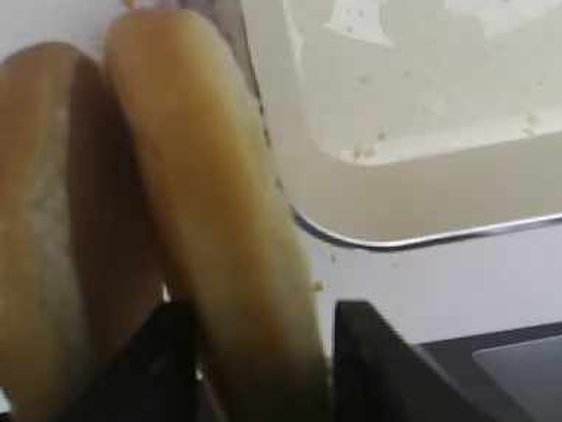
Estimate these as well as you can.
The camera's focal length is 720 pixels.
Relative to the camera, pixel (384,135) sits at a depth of 18.6 cm.
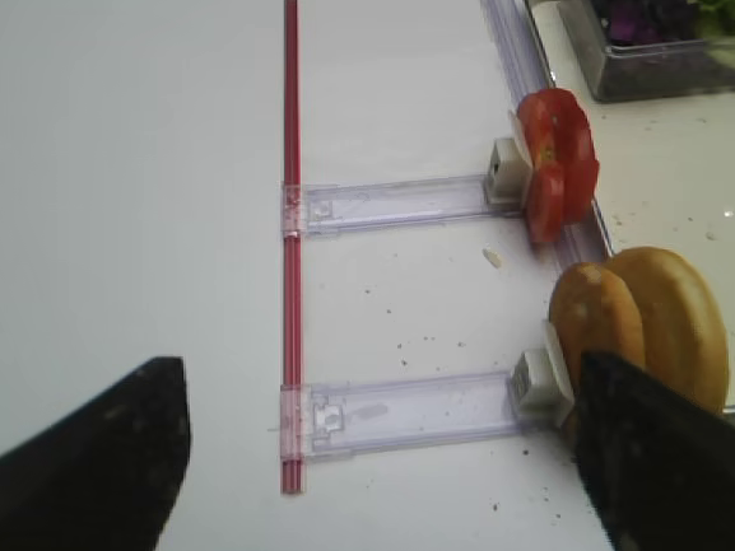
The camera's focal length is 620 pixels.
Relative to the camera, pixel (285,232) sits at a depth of 39.6 cm.
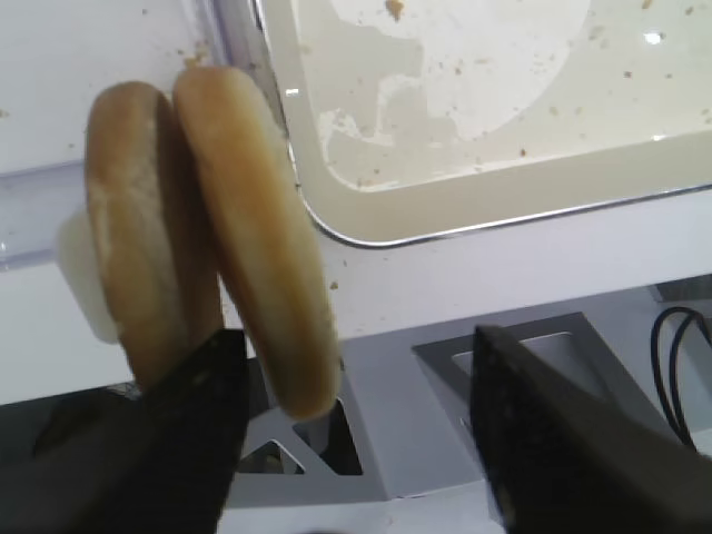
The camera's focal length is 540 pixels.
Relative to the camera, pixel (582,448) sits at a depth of 7.1 cm.
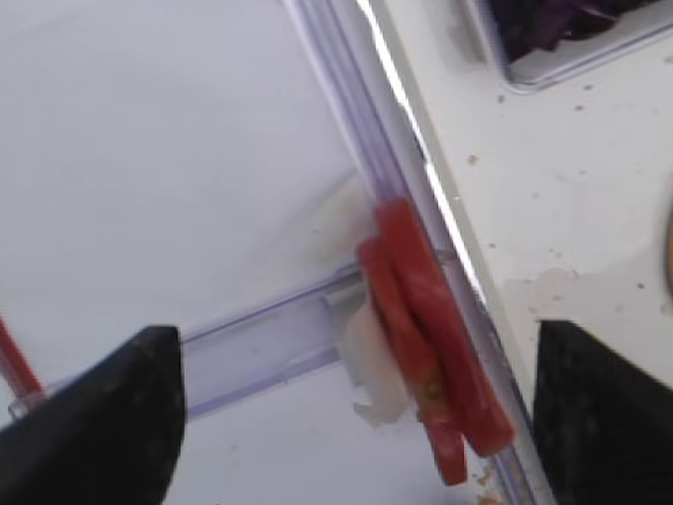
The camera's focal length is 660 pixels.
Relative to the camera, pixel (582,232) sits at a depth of 26.1 cm.
